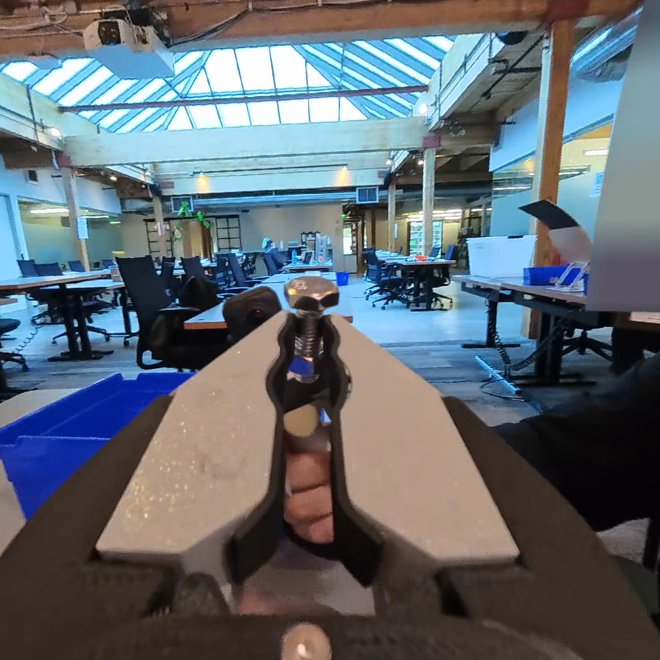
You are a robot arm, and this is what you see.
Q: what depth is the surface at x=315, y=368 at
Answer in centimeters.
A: It's roughly 14.6 centimeters from the lens.
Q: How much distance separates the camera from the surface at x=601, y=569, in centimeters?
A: Around 6.2 centimeters.
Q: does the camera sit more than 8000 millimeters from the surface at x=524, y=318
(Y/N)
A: N.
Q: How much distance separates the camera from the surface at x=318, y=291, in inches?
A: 5.4 inches or so.
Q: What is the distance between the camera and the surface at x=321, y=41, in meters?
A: It's about 4.087 meters away.
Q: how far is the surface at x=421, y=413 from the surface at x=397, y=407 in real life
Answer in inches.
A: My estimate is 0.2 inches.
